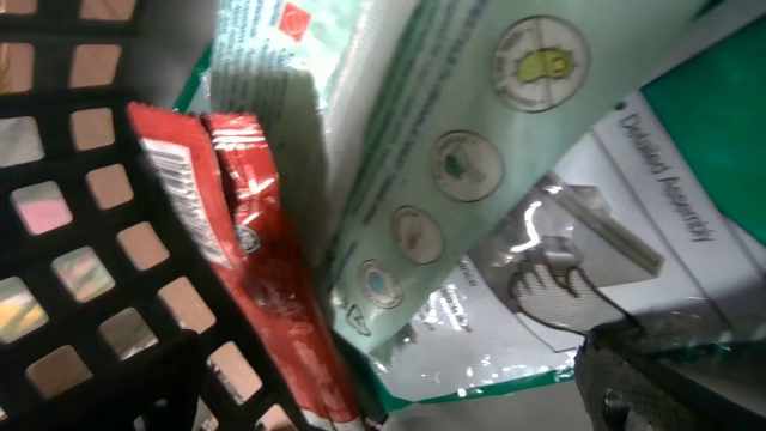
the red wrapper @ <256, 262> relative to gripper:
left by 2.9 centimetres; up by 2.3 centimetres; forward by 0.6 centimetres
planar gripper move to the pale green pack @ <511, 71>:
right by 1.9 centimetres; up by 6.6 centimetres
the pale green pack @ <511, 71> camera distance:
5.6 centimetres
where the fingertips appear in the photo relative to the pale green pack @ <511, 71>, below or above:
below
